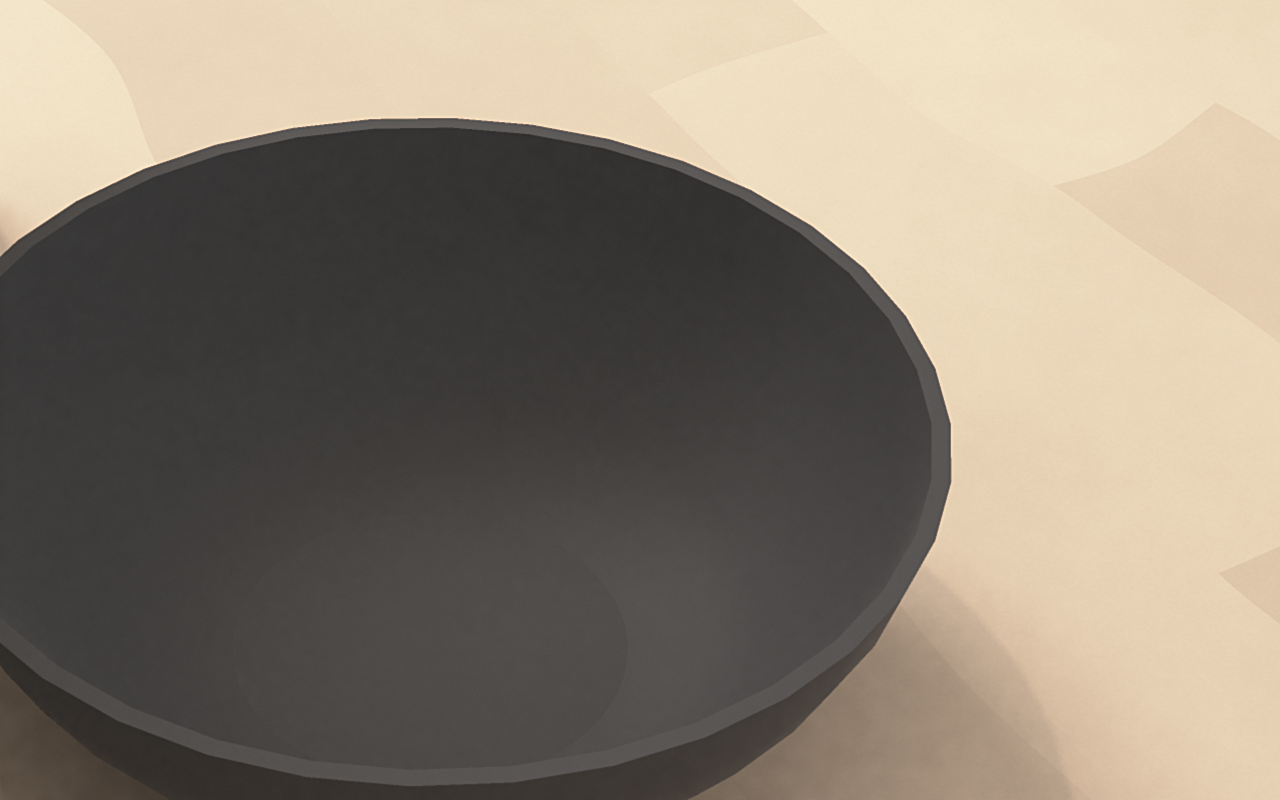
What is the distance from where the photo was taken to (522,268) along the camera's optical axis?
53.5 centimetres

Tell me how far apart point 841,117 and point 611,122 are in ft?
0.156

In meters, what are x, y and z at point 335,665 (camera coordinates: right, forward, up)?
(-0.049, 0.494, -0.043)

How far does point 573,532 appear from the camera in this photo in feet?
1.710

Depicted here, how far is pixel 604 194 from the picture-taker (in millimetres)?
528

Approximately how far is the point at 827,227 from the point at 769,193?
1.5cm

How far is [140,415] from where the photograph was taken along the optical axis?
51.3 centimetres

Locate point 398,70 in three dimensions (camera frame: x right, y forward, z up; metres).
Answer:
(-0.050, 0.638, 0.068)

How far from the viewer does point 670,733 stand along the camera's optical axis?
0.417m

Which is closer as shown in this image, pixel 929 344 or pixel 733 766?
pixel 733 766

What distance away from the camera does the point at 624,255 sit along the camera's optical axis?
0.529m

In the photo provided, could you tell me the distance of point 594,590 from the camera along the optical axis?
0.511 metres

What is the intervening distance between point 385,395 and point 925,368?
103 mm

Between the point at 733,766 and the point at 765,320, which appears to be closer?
the point at 733,766

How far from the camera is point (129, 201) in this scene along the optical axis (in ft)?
1.673

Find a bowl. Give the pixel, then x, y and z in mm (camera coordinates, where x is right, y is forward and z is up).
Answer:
[449, 467], at (-33, 531, -12)

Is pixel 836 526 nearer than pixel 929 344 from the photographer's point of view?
Yes

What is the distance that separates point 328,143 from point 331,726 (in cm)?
10.4
